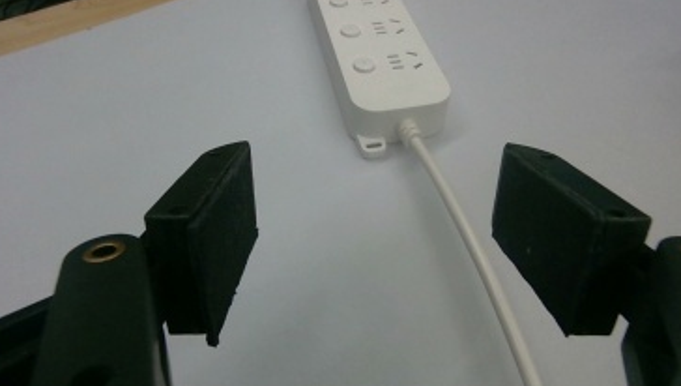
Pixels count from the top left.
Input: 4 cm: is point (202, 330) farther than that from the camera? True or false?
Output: true
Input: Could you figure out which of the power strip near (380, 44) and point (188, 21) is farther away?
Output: point (188, 21)
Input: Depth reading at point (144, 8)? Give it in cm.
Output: 41.4 cm
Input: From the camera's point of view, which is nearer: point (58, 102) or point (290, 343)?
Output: point (290, 343)
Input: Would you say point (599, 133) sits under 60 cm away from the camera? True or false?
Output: true
